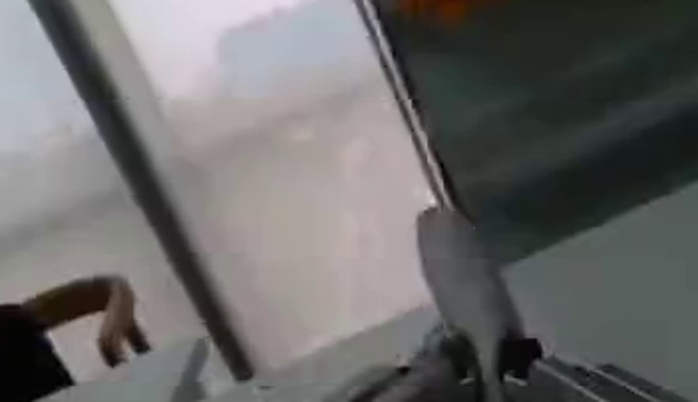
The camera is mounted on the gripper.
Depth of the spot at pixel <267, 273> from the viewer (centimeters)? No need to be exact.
185cm
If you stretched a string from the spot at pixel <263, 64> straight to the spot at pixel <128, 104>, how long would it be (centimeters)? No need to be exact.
36cm
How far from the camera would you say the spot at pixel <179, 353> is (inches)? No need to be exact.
32in
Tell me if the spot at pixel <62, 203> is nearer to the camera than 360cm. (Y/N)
Y
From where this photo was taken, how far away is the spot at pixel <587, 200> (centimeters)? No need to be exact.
150cm
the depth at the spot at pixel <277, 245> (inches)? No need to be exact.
72in
